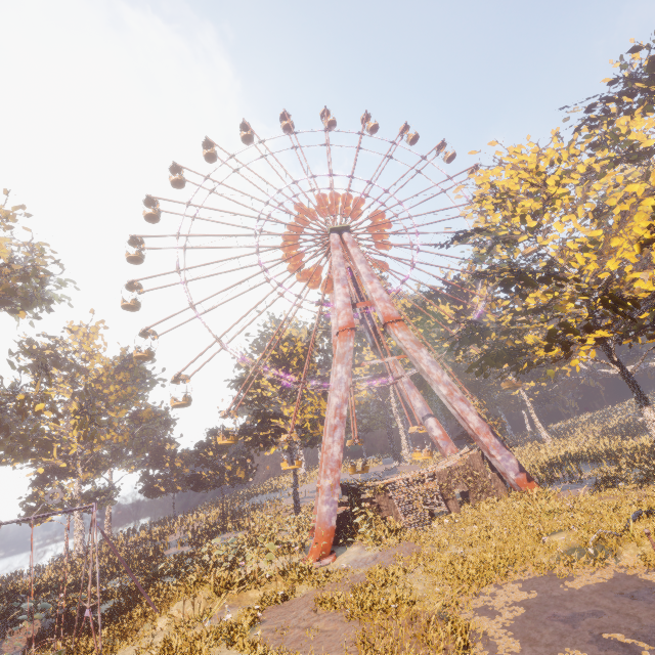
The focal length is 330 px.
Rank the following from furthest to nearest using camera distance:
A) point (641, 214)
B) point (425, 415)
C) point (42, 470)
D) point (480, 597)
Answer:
point (42, 470) > point (425, 415) > point (641, 214) > point (480, 597)

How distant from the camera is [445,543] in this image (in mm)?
18047

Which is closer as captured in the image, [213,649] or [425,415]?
[213,649]

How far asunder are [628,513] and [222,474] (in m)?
40.3

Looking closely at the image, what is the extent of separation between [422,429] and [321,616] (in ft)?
56.2

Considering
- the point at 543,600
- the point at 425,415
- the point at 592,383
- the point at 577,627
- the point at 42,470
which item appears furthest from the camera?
the point at 592,383

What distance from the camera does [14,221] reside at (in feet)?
112

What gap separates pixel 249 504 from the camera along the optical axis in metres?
47.6

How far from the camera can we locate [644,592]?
10.2 metres

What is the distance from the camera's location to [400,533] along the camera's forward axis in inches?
795

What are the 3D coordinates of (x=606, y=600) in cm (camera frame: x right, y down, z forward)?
(870, 851, 1022)

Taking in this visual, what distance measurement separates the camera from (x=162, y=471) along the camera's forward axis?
1961 inches

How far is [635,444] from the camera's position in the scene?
30812 mm

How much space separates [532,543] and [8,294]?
43143 millimetres

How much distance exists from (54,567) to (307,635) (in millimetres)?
46709

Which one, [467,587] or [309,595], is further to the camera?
[309,595]

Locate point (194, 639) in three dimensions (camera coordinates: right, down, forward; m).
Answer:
(-4.56, 10.72, 11.27)

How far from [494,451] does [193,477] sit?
34.4 m

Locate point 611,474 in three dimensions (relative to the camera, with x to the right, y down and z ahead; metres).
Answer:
(20.07, 10.38, 23.14)

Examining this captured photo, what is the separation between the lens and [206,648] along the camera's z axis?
417 inches

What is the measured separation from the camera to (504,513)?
20.9m

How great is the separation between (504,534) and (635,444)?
2425 cm

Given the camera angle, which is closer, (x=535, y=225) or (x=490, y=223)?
(x=535, y=225)
